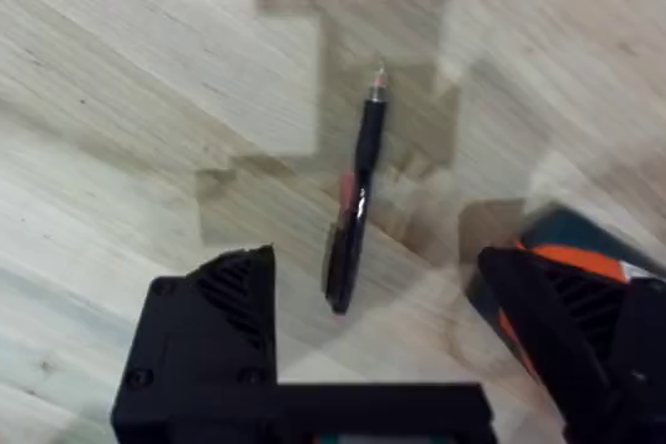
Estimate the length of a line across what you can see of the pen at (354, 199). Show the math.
Physical size ≈ 14.0 cm
Opposite edges: (333, 311), (379, 68)
Apparent size = √((379 - 333)² + (311 - 68)²) = 247 px
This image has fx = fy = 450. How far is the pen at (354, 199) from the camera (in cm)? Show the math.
Distance from the camera = focal length × physical size / apparent size = 450 × 14.0 / 247 = 25.5 cm
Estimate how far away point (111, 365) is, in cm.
29.5
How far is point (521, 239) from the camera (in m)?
0.253
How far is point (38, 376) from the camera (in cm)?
29.7
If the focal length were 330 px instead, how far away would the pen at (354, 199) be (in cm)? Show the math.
Distance from the camera = focal length × physical size / apparent size = 330 × 14.0 / 247 = 18.7 cm
